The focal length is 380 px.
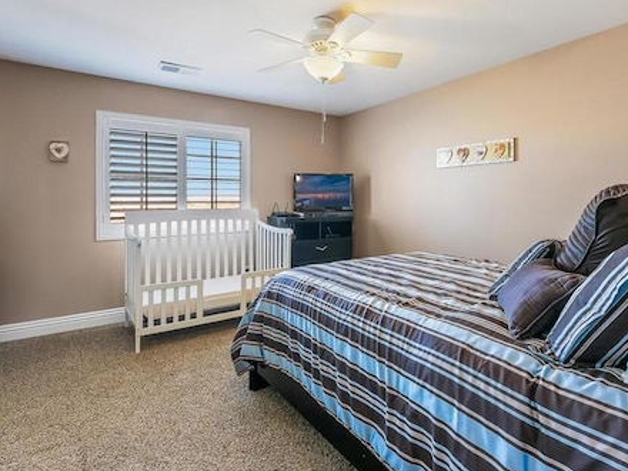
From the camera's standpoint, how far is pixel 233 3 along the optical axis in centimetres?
235

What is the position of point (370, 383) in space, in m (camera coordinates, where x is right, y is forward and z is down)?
(0.24, 1.59, 0.60)

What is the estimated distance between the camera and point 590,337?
1038 millimetres

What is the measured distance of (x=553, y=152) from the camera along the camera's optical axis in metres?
2.97

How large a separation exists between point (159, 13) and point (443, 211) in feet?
9.86

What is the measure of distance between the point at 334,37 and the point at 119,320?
133 inches

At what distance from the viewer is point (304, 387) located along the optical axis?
2.02m

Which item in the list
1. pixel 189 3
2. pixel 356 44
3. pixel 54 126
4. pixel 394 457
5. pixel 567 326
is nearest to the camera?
pixel 567 326

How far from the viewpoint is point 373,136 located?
478 cm

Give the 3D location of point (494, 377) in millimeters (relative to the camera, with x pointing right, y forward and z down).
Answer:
(545, 1145, 423)

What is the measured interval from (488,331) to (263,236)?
3.14 meters

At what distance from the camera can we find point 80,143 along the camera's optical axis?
372 cm

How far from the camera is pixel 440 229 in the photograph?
3.98 metres

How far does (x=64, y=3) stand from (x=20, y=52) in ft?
3.76

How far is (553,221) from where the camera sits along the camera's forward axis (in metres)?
3.01

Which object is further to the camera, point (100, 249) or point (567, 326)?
point (100, 249)

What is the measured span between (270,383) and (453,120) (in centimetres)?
296

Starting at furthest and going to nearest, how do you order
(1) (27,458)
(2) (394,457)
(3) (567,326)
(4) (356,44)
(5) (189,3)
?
(4) (356,44) > (5) (189,3) > (1) (27,458) > (2) (394,457) > (3) (567,326)

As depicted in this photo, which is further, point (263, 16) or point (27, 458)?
point (263, 16)

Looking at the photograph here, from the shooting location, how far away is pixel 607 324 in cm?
101

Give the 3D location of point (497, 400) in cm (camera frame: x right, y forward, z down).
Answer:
(54, 111, 48)

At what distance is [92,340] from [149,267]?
2.75ft

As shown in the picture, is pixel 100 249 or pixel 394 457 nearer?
pixel 394 457
